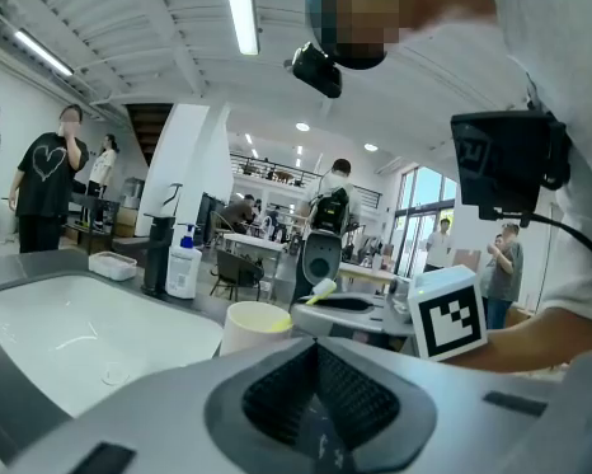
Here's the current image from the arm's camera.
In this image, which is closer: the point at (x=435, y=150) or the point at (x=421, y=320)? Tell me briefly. That would be the point at (x=421, y=320).
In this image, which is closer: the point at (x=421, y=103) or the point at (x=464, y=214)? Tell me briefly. That would be the point at (x=421, y=103).
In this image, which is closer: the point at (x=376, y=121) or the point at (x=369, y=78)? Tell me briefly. That would be the point at (x=369, y=78).
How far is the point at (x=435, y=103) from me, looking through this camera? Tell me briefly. 5.3 ft or so.
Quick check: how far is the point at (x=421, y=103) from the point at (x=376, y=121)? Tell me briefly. Around 2.0 ft.
